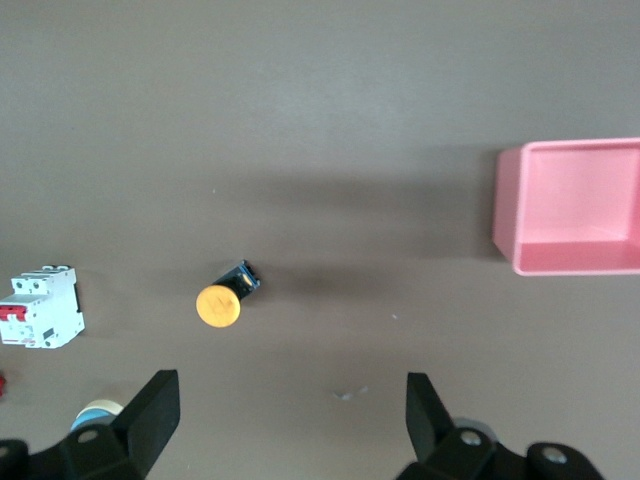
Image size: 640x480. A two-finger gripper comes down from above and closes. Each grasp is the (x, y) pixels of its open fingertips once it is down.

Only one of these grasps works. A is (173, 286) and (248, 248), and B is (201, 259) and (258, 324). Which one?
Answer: B

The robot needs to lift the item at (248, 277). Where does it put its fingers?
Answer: [[202, 275], [253, 312]]

